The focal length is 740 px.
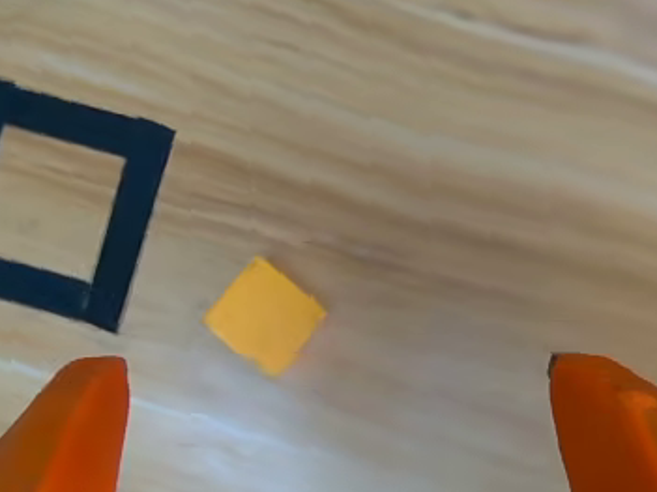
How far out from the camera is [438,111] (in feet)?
1.175

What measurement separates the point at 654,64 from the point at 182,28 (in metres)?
0.223

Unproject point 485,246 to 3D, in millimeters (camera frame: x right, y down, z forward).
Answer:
(74, 1, 353)

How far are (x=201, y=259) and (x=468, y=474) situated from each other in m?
0.165

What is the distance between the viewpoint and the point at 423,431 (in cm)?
34.6

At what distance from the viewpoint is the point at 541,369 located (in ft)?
1.142

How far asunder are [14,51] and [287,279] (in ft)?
0.575

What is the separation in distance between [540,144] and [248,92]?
14.0 cm

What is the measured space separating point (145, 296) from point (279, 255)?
6.8 cm

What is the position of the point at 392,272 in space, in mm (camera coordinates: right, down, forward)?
(30, 13, 352)

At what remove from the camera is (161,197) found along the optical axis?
0.356 m

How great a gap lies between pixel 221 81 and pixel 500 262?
15.8cm

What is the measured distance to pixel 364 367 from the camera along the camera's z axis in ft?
1.145

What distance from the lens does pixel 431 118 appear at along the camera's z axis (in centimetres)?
35.8

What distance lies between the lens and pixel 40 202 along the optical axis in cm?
35.7

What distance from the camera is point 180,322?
35.1 centimetres

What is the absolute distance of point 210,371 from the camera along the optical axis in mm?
349

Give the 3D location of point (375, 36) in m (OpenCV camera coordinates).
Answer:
(0.022, -0.098, 0.361)
